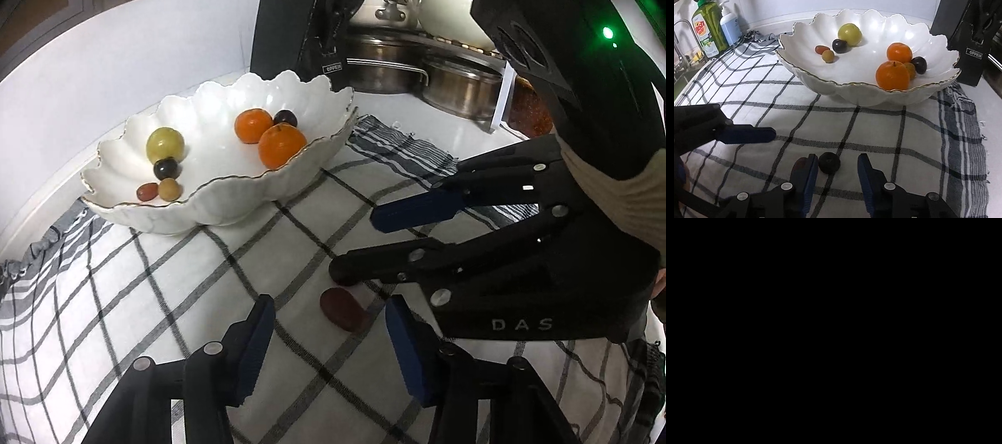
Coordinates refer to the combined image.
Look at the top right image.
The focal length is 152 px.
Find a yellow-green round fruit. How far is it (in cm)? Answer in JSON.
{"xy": [849, 34], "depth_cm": 25.5}
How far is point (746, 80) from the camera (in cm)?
26.0
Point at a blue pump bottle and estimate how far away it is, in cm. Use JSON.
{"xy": [730, 24], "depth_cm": 32.6}
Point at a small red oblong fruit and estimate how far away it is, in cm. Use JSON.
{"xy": [822, 49], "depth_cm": 25.6}
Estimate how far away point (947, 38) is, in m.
0.19
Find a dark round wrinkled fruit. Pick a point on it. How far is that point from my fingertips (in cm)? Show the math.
Where the fingertips would meet: at (838, 158), depth ≈ 12.9 cm
Dark round wrinkled fruit: at (829, 162), depth ≈ 14.0 cm
Ahead = object depth − fingertip depth = 14.0 − 12.9 = 1.1 cm
Right of the fingertips ≈ -0.9 cm
Down from the fingertips ≈ 0.7 cm
Straight-line distance = √(ahead² + right² + down²) = √(1.1² + (-0.9)² + 0.7²) = 1.6 cm
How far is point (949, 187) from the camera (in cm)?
11.7
